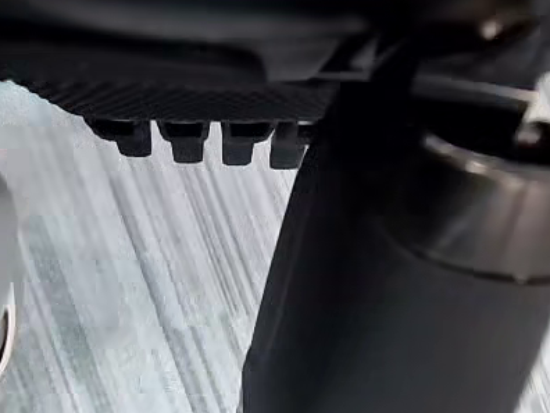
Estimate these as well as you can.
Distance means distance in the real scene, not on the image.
The segment joining point (215, 394) and point (90, 221) has a length of twelve inches.
In camera coordinates, point (43, 82) has a depth of two inches.
Point (90, 221) appears at a camera distance of twenty-one inches.
Point (102, 345) lies at roughly twenty-one inches from the camera.
Looking through the camera, point (215, 394) is about twenty-three inches away.
Seen from the camera, point (32, 314) lies at a depth of nineteen inches.
Measured point to point, point (102, 345) and point (171, 209) are eight inches apart.
